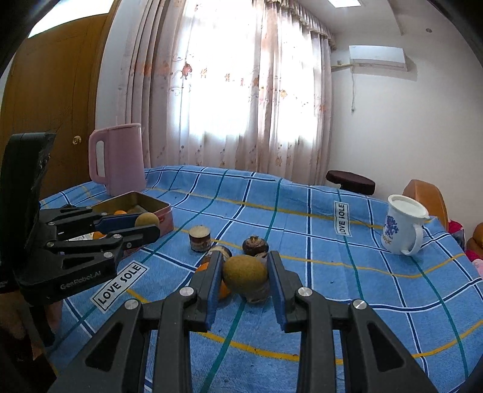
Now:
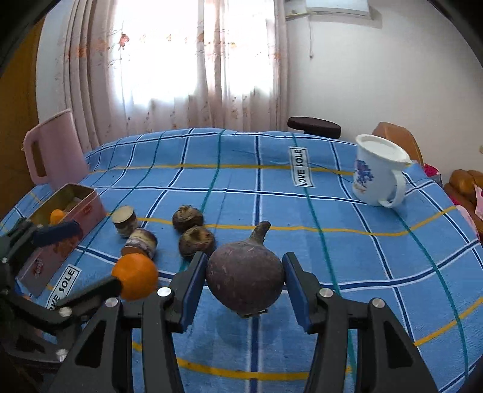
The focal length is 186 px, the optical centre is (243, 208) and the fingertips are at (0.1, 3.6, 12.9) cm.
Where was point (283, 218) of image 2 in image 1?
[328, 256]
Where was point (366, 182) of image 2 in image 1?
[392, 234]
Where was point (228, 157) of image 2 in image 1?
[284, 203]
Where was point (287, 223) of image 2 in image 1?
[331, 260]
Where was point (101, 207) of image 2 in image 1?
[171, 221]
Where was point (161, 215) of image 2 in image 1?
[229, 239]
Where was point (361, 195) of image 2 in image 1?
[388, 245]
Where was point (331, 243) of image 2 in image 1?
[361, 277]
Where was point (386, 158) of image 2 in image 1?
[410, 215]
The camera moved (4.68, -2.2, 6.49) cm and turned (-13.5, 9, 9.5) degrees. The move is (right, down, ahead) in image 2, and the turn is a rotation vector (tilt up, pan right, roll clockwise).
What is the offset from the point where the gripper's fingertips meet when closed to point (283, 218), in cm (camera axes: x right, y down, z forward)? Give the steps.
Match in image 1: (328, 256)
Lens distortion: too large to triangulate
Depth: about 23.1 cm
Right of the camera = (x - centre x) * depth / focal length = (283 - 243) * 23.1 / 186 = 5.0 cm
Down from the camera = (y - centre y) * depth / focal length = (218 - 208) * 23.1 / 186 = 1.2 cm
From the fingertips = (right, down, depth) - fingertips = (5.0, 1.2, 23.1) - (0.1, 3.6, 12.9) = (4.9, -2.4, 10.2) cm
Would closing now pinch that exact spot? no
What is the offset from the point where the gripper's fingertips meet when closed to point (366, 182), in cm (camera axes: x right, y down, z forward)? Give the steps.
Match in image 1: (392, 234)
Lens distortion: too large to triangulate
Depth: about 24.3 cm
Right of the camera: about 19.3 cm
Down from the camera: about -4.0 cm
From the fingertips = (right, down, depth) - fingertips = (19.3, -4.0, 24.3) - (0.1, 3.6, 12.9) = (19.2, -7.6, 11.4) cm
Would closing now pinch that exact spot? no
